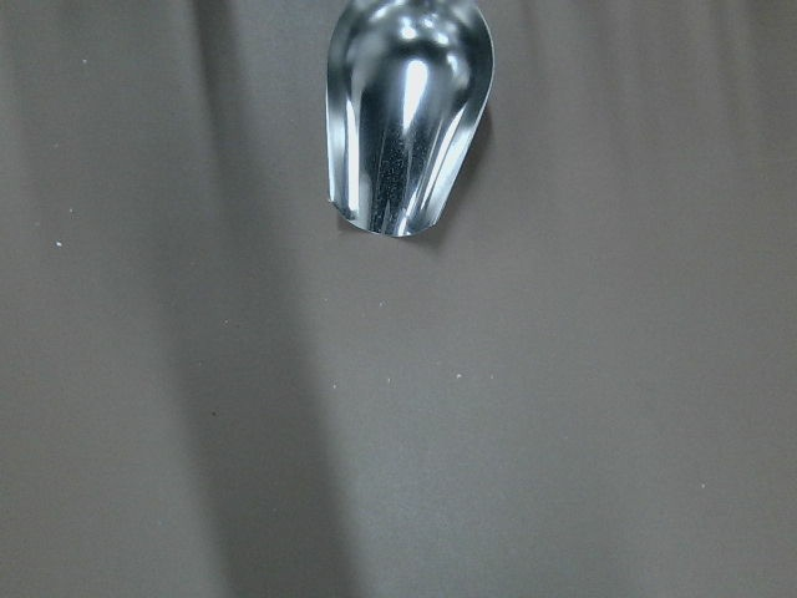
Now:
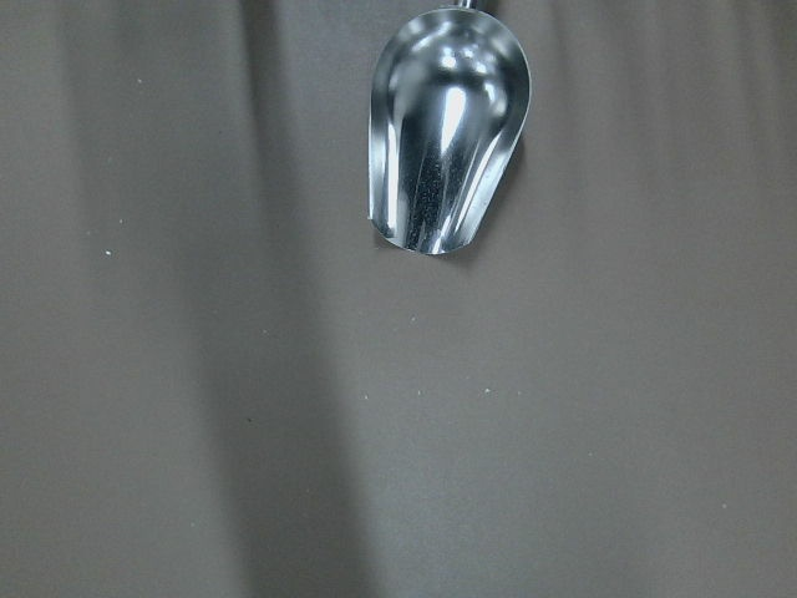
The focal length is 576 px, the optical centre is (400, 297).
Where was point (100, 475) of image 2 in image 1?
[61, 475]
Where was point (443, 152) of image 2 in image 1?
[406, 129]
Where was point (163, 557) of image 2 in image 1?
[131, 556]
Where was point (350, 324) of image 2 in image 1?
[315, 311]
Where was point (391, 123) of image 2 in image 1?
[349, 100]
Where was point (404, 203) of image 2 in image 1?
[366, 184]
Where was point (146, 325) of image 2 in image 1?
[102, 319]
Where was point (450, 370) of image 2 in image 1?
[420, 356]
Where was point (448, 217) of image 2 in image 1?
[413, 196]
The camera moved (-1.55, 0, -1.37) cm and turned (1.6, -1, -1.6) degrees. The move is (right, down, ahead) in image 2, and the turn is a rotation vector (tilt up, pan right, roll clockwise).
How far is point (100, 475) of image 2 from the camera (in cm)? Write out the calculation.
Match in image 1: (61, 475)
Lens distortion: small
Without the rotation = (61, 475) rotated by (-1.6, 1, 1.6) degrees = (66, 481)
Disparity in x = 66 - 100 = -34 px
Pixels from centre = 66 - 400 = -334 px
Depth = (focal length * move right - pixels from centre * move ahead) / disparity = (576 * (-1.55) - (-334) * (-1.37)) / (-34) = (-892.8 - 457.58) / (-34) = -1350.38 / (-34) = 39.7 cm
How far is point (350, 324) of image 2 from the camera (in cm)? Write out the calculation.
Match in image 1: (315, 311)
Lens distortion: small
Without the rotation = (315, 311) rotated by (-1.6, 1, 1.6) degrees = (325, 325)
Disparity in x = 325 - 350 = -25 px
Pixels from centre = 325 - 400 = -75 px
Depth = (focal length * move right - pixels from centre * move ahead) / disparity = (576 * (-1.55) - (-75) * (-1.37)) / (-25) = (-892.8 - 102.75) / (-25) = -995.55 / (-25) = 39.8 cm
